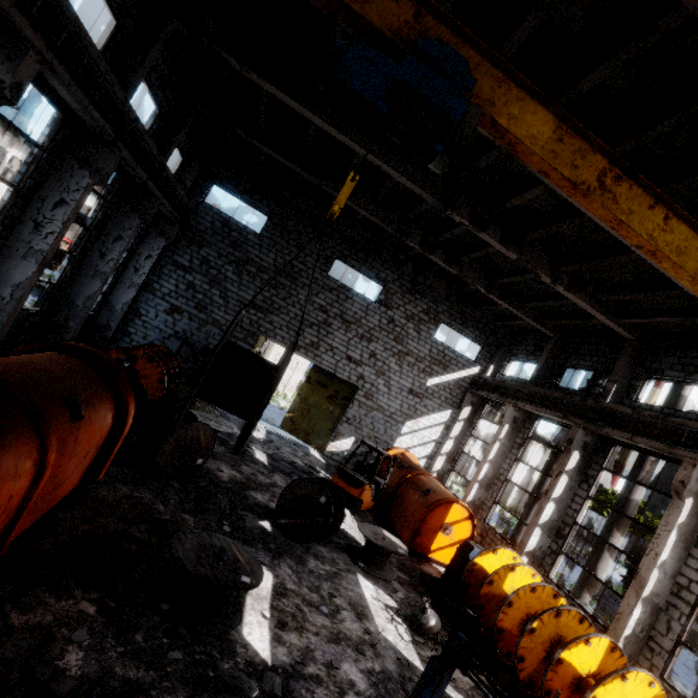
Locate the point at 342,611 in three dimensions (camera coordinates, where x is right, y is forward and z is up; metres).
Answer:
(-0.10, 9.07, -5.33)

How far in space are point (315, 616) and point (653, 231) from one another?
8.78m

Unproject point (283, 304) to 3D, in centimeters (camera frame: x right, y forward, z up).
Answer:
(-306, 2216, 211)

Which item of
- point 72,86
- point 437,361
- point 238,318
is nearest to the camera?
point 238,318

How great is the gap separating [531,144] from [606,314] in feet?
36.1

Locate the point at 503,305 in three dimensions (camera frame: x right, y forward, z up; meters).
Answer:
(6.91, 19.57, 1.90)

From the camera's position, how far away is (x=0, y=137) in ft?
150

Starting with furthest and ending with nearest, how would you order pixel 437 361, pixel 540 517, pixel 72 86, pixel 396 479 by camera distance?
1. pixel 437 361
2. pixel 396 479
3. pixel 540 517
4. pixel 72 86

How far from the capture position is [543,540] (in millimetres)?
14859

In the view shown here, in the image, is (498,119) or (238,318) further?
(498,119)

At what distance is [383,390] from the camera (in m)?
23.2

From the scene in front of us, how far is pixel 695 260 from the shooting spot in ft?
21.8

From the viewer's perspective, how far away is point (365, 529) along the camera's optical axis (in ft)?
40.2

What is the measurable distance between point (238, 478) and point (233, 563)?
6.45m

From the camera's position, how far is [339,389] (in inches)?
927

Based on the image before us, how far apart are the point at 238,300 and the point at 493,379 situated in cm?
1292

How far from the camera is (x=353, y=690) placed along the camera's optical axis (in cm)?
692

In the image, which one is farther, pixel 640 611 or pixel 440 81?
pixel 640 611

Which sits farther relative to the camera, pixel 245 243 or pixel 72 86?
pixel 245 243

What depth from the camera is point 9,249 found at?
1178 centimetres

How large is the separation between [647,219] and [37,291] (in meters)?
33.4

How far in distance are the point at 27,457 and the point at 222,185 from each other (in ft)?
59.3

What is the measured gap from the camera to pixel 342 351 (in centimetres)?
2276
